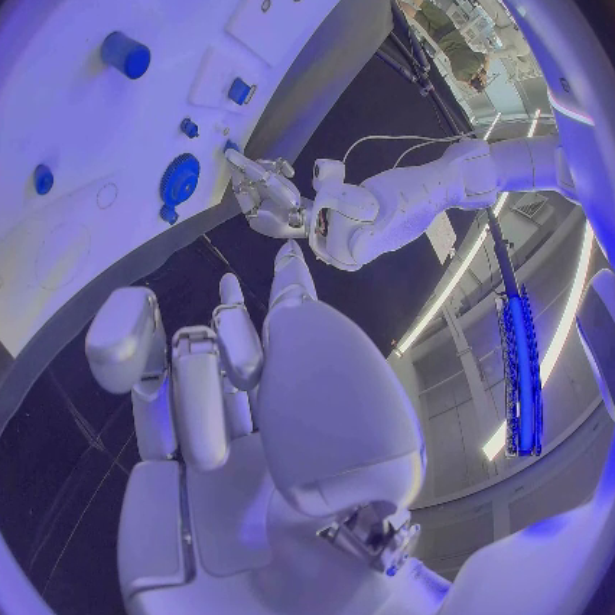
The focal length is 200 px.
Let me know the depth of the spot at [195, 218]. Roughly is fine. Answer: Around 31 centimeters
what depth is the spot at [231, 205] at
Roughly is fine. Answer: Around 44 centimeters
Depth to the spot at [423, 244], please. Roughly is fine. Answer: Around 102 centimeters
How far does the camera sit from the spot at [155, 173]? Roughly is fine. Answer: Around 15 centimeters
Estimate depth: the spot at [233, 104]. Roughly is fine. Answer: Around 18 centimeters
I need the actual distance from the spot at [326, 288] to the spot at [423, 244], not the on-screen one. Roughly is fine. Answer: Around 62 centimeters
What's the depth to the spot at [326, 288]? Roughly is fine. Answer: Around 104 centimeters
